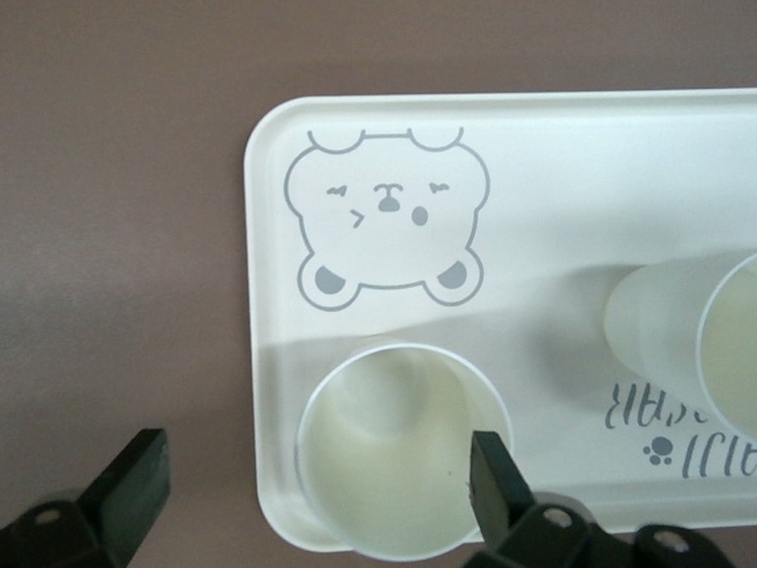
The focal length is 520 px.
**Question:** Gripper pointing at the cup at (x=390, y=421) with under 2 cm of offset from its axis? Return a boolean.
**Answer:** false

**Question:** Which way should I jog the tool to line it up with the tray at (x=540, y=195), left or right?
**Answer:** right

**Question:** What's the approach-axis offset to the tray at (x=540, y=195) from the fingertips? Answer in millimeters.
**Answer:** 105 mm

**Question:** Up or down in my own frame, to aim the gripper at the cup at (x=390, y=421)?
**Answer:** down

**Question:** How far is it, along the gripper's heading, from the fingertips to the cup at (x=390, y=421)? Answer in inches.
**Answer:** 3.6 in

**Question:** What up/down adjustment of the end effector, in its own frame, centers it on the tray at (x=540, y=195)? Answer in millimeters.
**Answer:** 88 mm up

